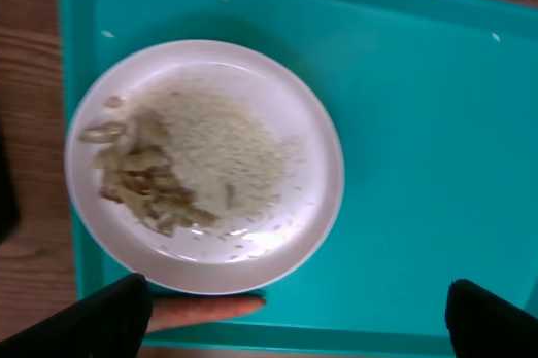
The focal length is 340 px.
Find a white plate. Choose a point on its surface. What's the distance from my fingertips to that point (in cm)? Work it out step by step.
Where the fingertips would meet: at (296, 292), depth ~ 9.5 cm
White plate: at (212, 263), depth ~ 27.1 cm
Forward = object depth - fingertip depth = 27.1 - 9.5 = 17.6 cm
Right of the fingertips ~ -7.0 cm
Down from the fingertips ~ 4.0 cm
Straight-line distance = sqrt(forward**2 + right**2 + down**2) = sqrt(17.6**2 + (-7.0)**2 + 4.0**2) = 19.4 cm
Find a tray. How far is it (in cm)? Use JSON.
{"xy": [467, 84], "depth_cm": 24.5}
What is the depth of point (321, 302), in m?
0.299
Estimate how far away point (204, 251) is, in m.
0.268
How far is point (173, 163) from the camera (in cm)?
22.5
